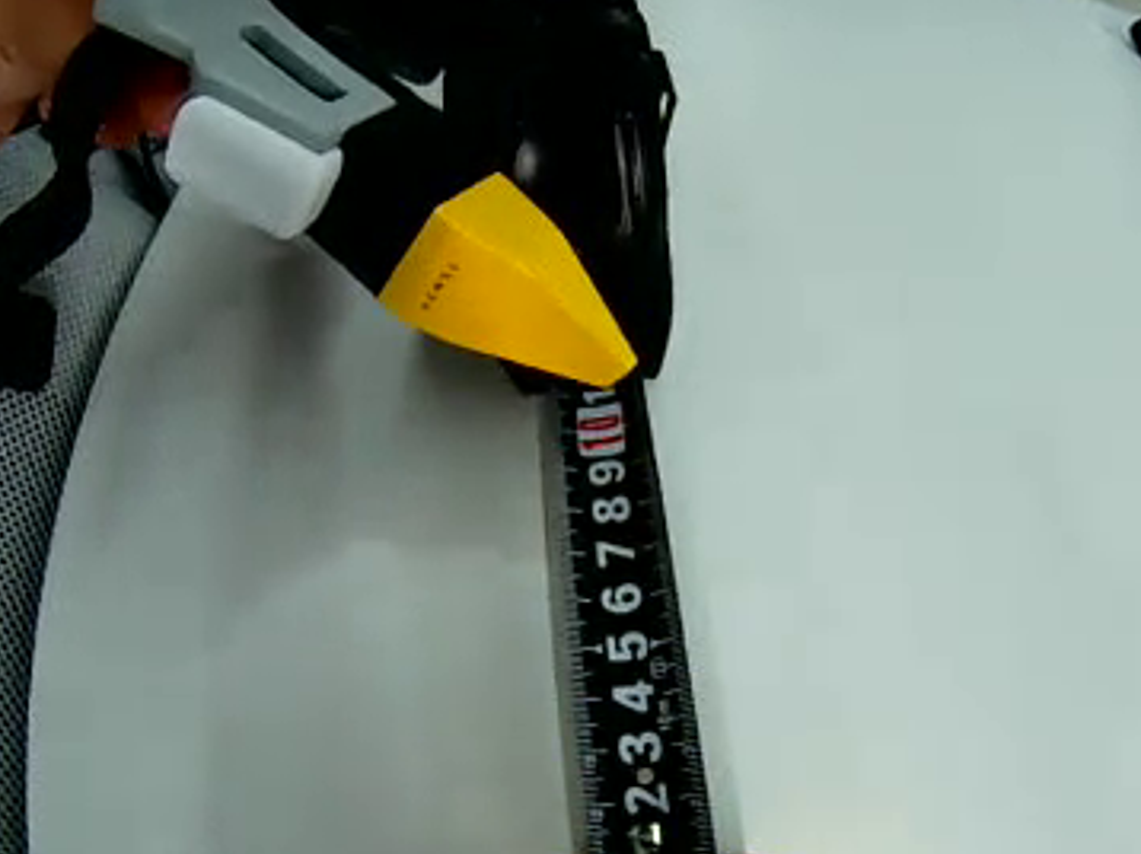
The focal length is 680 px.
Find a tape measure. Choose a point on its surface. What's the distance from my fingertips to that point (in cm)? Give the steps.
Where the fingertips would meet: pixel (682, 835), depth ≈ 12.5 cm
Tape measure: pixel (635, 750), depth ≈ 11.4 cm
Ahead = object depth − fingertip depth = 11.4 − 12.5 = -1.1 cm
Right of the fingertips ≈ -0.9 cm
Down from the fingertips ≈ -2.3 cm
Total distance = √(ahead² + right² + down²) = √((-1.1)² + (-0.9)² + (-2.3)²) = 2.7 cm
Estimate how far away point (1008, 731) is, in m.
0.137
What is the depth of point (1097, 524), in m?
0.156
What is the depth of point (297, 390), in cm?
17.7
